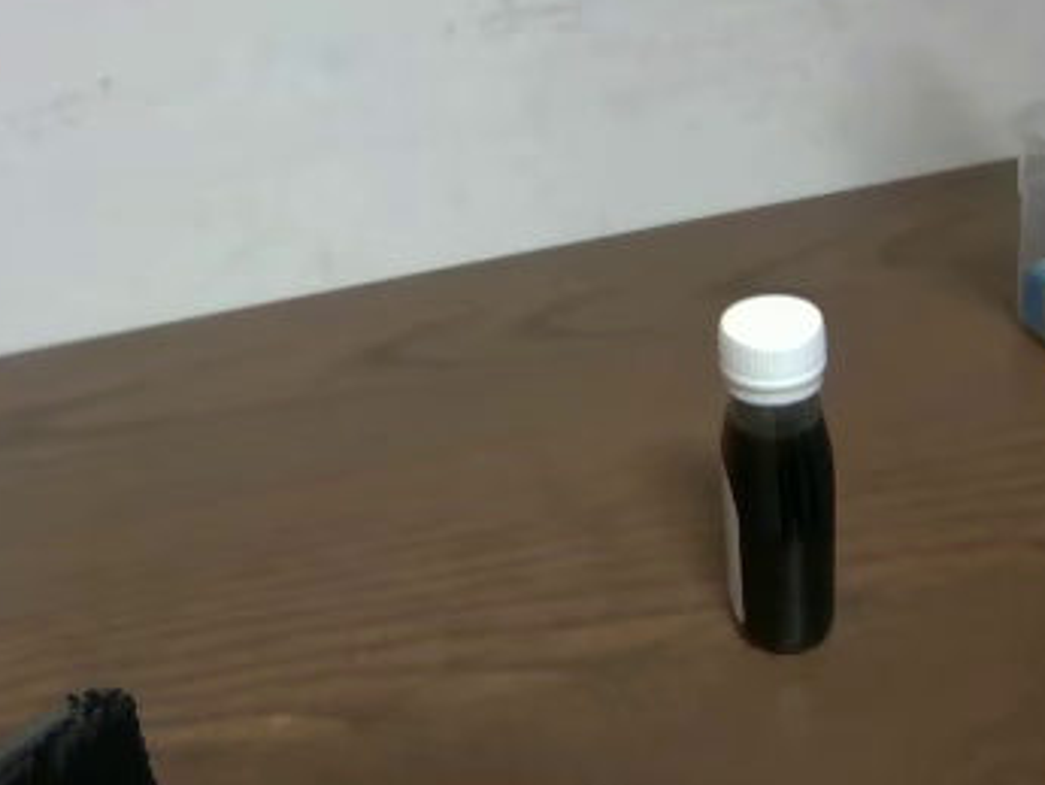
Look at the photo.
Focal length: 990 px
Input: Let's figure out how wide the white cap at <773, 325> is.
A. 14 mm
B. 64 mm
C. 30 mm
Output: C
